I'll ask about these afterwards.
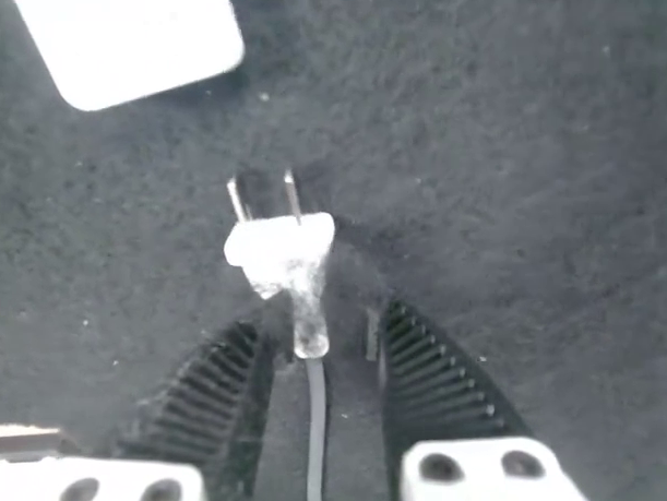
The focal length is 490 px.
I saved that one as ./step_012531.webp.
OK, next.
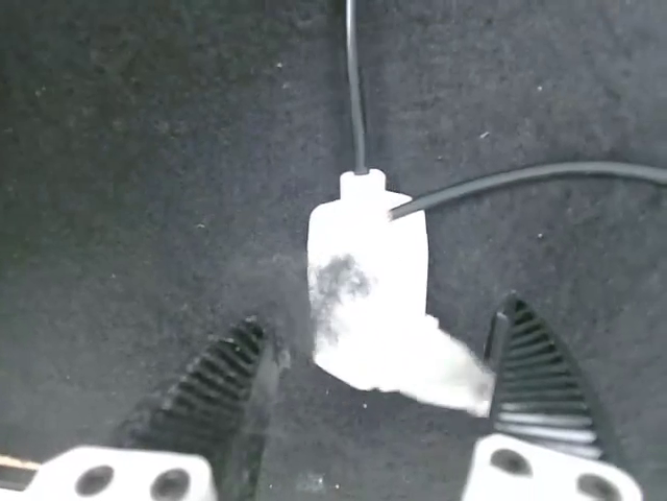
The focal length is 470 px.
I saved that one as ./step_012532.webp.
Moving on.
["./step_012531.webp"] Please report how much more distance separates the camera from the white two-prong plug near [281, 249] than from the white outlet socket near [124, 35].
3.2 cm.
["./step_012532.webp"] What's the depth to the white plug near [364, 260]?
13.7 cm.
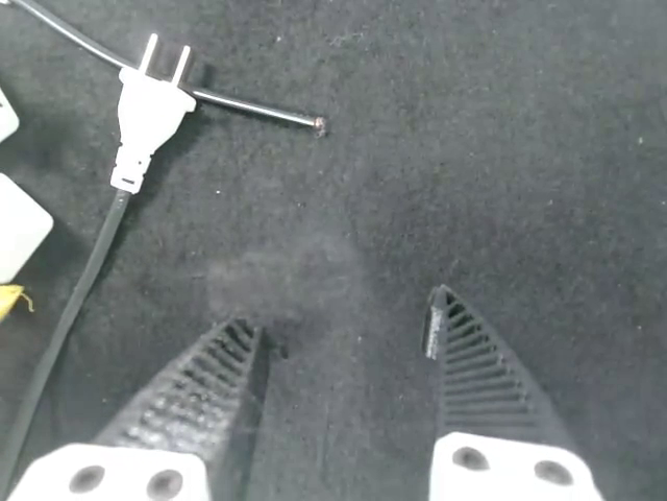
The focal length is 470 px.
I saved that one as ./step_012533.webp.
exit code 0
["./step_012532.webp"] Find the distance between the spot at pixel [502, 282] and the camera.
14.9 cm.
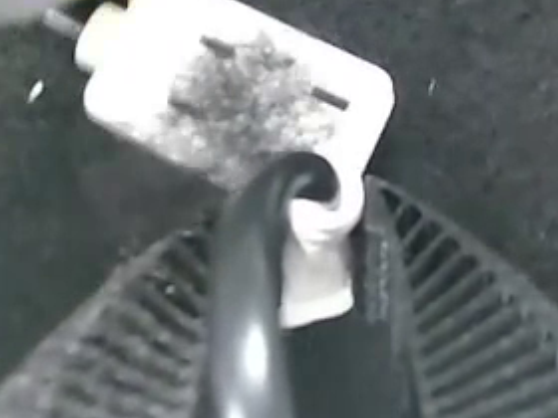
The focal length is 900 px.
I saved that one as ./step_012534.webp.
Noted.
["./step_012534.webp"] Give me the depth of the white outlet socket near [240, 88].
15.7 cm.
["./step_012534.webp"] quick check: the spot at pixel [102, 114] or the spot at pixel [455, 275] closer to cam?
The spot at pixel [455, 275].
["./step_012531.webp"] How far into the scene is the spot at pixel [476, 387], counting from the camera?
9.4 cm.
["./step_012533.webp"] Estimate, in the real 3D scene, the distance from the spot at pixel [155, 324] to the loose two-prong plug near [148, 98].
7.7 cm.
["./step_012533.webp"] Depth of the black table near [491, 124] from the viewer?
15.6 cm.
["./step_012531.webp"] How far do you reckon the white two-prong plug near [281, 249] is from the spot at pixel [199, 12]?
5.2 cm.
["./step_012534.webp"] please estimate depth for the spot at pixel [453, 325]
10.2 cm.
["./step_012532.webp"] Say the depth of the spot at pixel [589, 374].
16.4 cm.
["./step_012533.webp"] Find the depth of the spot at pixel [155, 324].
16.7 cm.
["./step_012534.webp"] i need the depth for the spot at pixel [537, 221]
16.9 cm.
